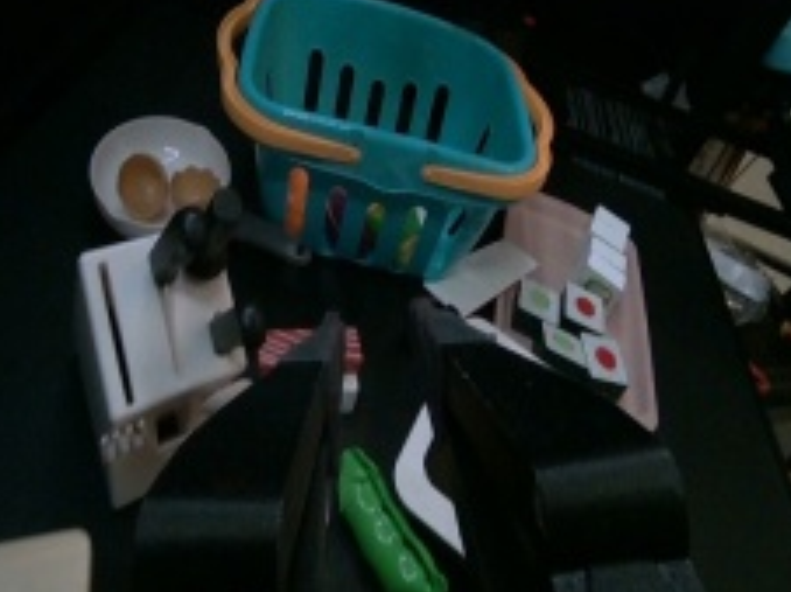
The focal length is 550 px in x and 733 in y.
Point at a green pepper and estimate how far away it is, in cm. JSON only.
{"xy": [386, 537], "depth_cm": 33.3}
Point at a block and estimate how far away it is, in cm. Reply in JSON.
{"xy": [568, 345], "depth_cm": 48.2}
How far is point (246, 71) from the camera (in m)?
0.42
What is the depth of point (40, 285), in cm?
40.9
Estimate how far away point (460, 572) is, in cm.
35.7
